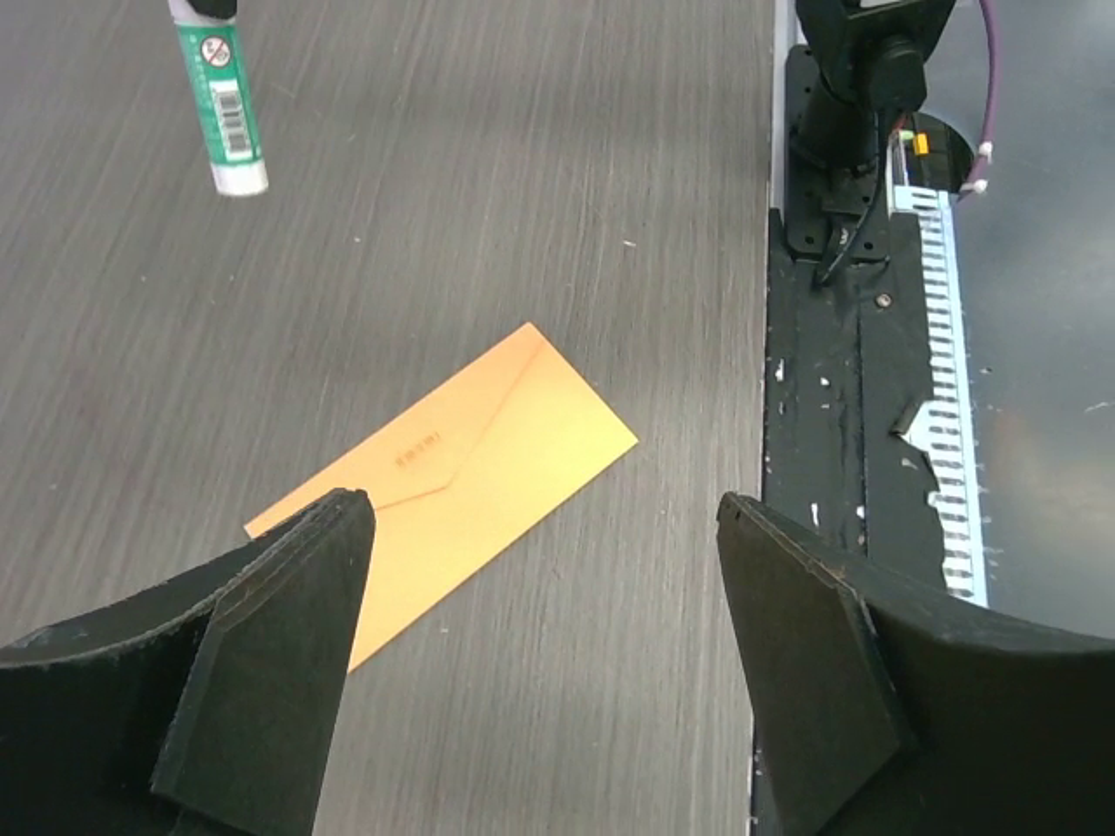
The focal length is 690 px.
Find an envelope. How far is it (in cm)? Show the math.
Position in the image: (466, 471)
Edge pixels: (393, 420), (494, 555)
Size in pixels = √((494 − 393)² + (555 − 420)²) = 169 px
Actual size ≈ 10.8 cm
Distance from the camera = focal length × actual size ÷ size in pixels = 690 × 10.8 ÷ 169 = 44.1 cm
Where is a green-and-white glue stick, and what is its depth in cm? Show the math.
Position in the image: (211, 42)
Edge pixels: (195, 101), (248, 91)
Size in pixels = √((248 − 195)² + (101 − 91)²) = 54 px
Actual size ≈ 1.9 cm
Distance from the camera = focal length × actual size ÷ size in pixels = 690 × 1.9 ÷ 54 = 24.3 cm
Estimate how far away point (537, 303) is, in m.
0.46
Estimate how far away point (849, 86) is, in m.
0.41
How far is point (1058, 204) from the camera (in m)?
0.48
